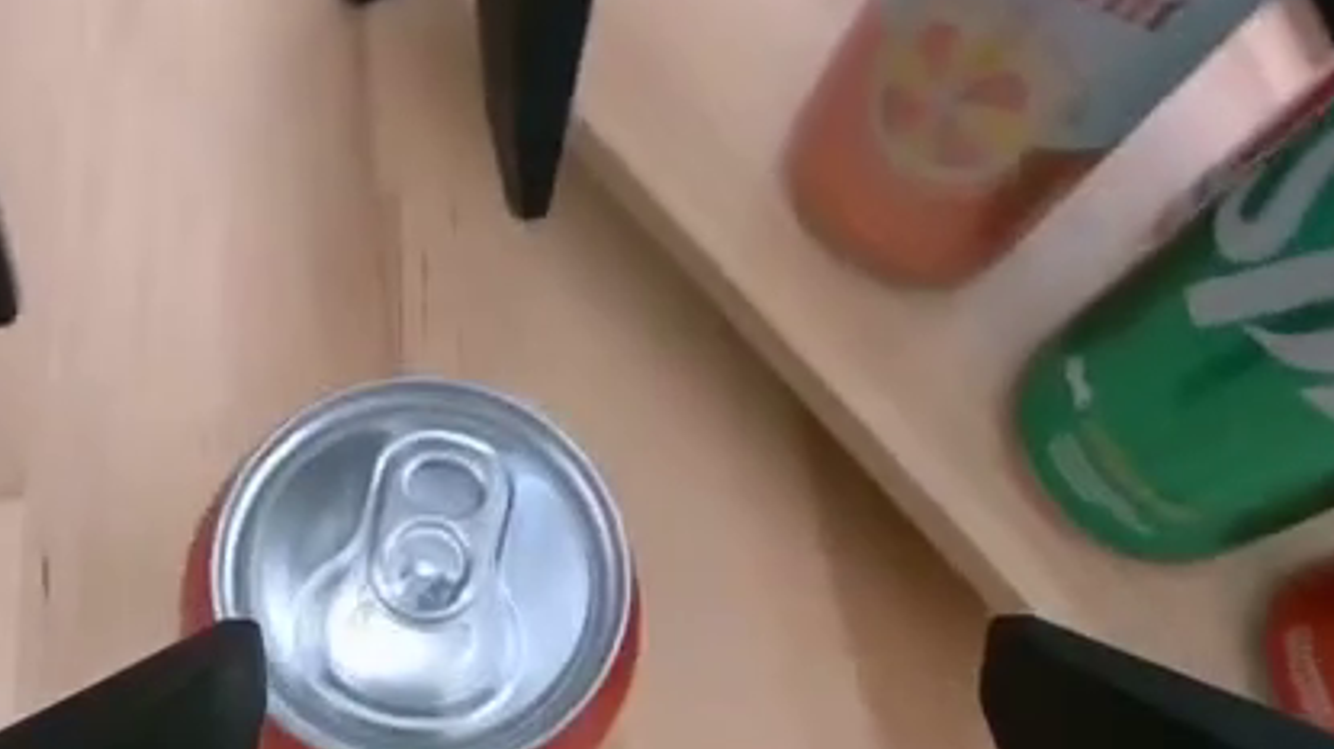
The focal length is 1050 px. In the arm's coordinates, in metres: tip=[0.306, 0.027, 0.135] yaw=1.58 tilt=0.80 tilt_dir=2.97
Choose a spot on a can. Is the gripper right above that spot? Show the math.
Can: pixel (419, 605)
Spot straight below the gripper: (586, 705)
Error right in the image ~ -0.022 m
Error up in the image ~ 0.012 m
Image right, in the arm's axes = (cos(yaw), sin(yaw)) = (cos(1.58), sin(1.58)) = (-0.009, 1.000)
Image up, in the arm's axes = (-sin(yaw), cos(yaw)) = (-1.000, -0.009)
Move = error right * image right + error up * image up = -0.022 * (-0.009, 1.000) + 0.012 * (-1.000, -0.009) = (-0.012, -0.022) m
Goal = tip + move = (0.306, 0.027) + (-0.012, -0.022) = (0.294, 0.005) m
Length of the move = sqrt((-0.012)**2 + (-0.022)**2) = 0.025 m
Lined up (within 0.02 m)? 0.025 >= 0.02, so no
